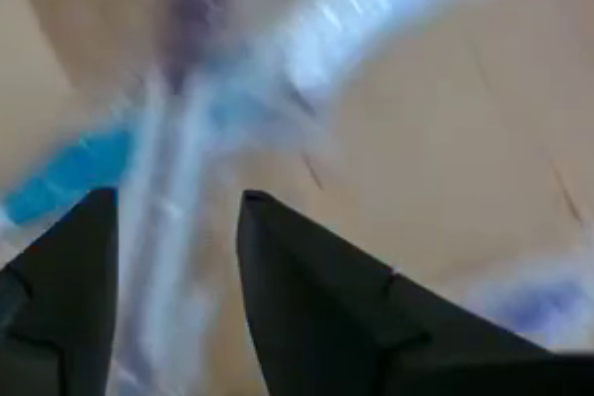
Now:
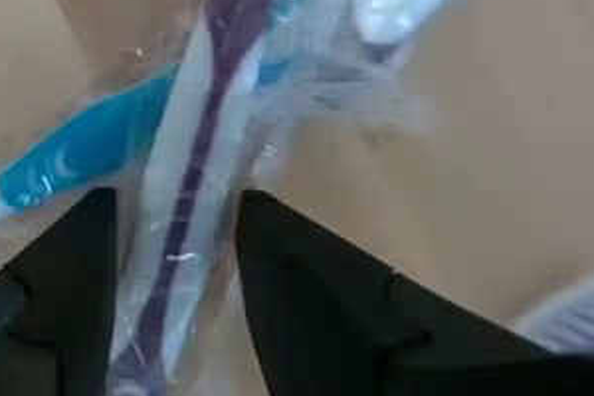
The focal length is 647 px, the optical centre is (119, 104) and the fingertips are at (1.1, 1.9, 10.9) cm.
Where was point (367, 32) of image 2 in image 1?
[298, 85]
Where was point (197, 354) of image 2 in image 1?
[177, 352]
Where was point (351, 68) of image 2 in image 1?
[286, 113]
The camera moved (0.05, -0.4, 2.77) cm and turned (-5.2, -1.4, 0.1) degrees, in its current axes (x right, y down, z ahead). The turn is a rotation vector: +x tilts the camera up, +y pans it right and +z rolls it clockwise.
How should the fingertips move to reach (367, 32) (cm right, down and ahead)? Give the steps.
Same point in image 1: (298, 85)
Lens distortion: small
With the camera's turn undone = (298, 85) rotated by (5.2, 1.4, -0.1) degrees = (316, 25)
Disparity in x = 316 - 367 = -51 px
Pixels from centre = 316 - 119 = 197 px
Depth = (focal length * move right - pixels from centre * move ahead) / disparity = (647 * 0.05 - 197 * 2.77) / (-51) = (32.35 - 545.69) / (-51) = -513.34 / (-51) = 10.1 cm
Right of the camera = (x - centre x) * depth / focal length = (367 - 119) * 10.1 / 647 = 3.9 cm
Down from the camera = (y - centre y) * depth / focal length = (32 - 104) * 10.1 / 647 = -1.1 cm
Offset = (right, down, depth) - fingertips = (3.9, -1.1, 10.1) - (1.1, 1.9, 10.9) = (2.8, -3.0, -0.8) cm
If I closed now, would that point be between the fingertips? no
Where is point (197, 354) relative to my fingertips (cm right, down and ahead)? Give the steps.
Same point in image 1: (177, 352)
Lens distortion: small
With the camera's turn undone = (177, 352) rotated by (5.2, 1.4, -0.1) degrees = (191, 287)
Disparity in y = 287 - 354 = -67 px
Pixels from centre = 287 - 104 = 183 px
Depth = (focal length * move down - pixels from centre * move ahead) / disparity = (647 * (-0.4) - 183 * 2.77) / (-67) = (-258.8 - 506.91) / (-67) = -765.71 / (-67) = 11.4 cm
Right of the camera = (x - centre x) * depth / focal length = (197 - 119) * 11.4 / 647 = 1.4 cm
Down from the camera = (y - centre y) * depth / focal length = (354 - 104) * 11.4 / 647 = 4.4 cm
Offset = (right, down, depth) - fingertips = (1.4, 4.4, 11.4) - (1.1, 1.9, 10.9) = (0.3, 2.5, 0.5) cm
If I closed now, would that point be between the fingertips? no
